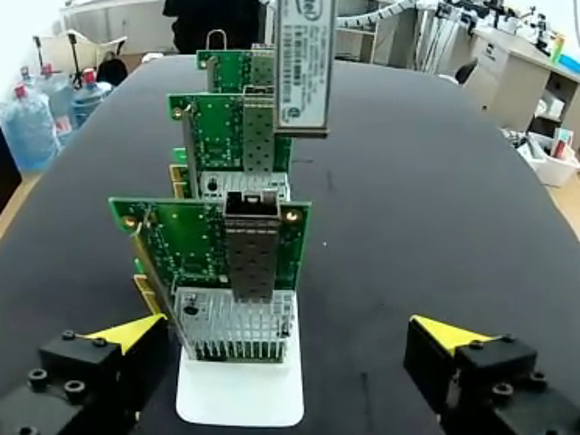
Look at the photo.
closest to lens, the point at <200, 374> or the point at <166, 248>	The point at <166, 248>.
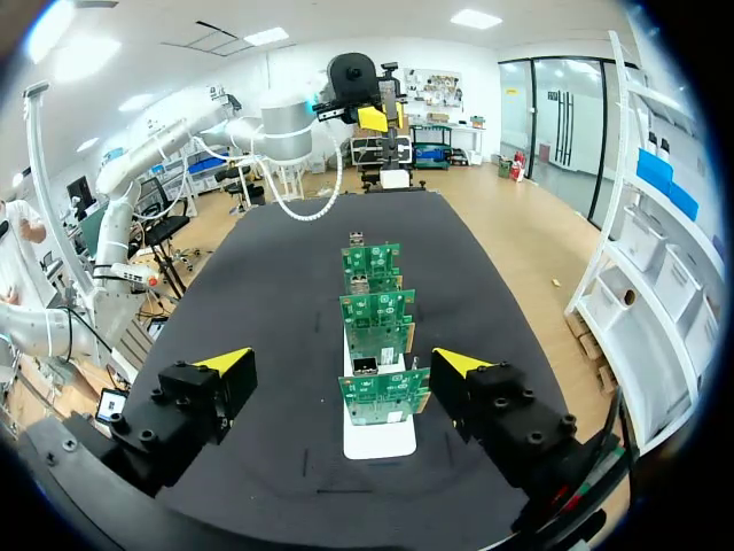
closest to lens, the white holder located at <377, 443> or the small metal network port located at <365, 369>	The small metal network port.
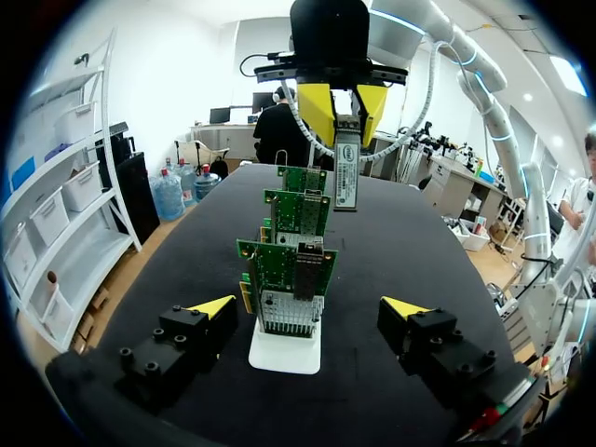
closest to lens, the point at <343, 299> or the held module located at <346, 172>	The held module located at <346, 172>.
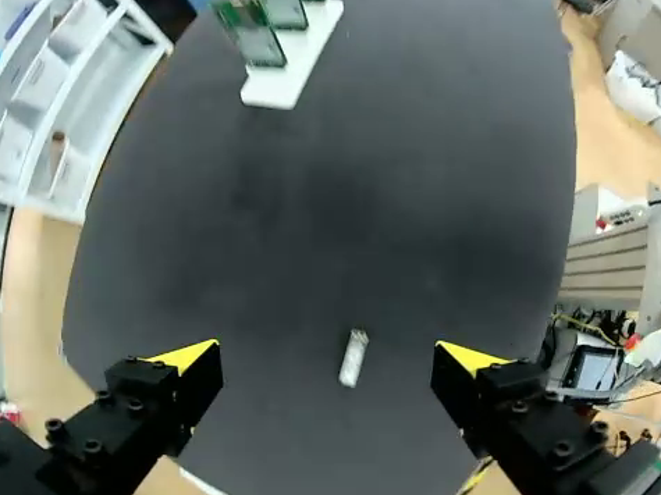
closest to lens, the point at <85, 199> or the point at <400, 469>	The point at <400, 469>.
